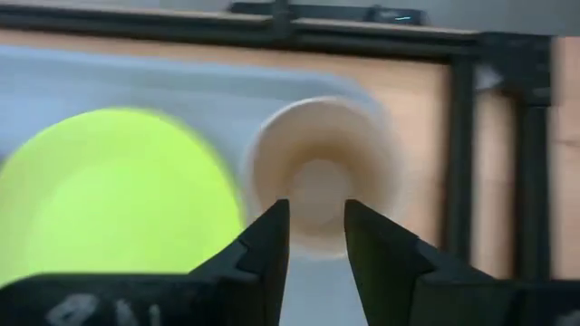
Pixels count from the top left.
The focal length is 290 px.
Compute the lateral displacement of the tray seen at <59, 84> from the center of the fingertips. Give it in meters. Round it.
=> 0.22 m to the left
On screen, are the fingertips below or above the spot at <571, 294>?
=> above
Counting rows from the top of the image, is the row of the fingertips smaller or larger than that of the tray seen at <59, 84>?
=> larger
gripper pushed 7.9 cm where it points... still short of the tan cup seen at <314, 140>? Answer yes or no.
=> yes
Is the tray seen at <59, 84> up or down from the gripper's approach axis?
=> up
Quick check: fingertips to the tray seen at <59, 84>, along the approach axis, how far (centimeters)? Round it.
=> about 17 cm
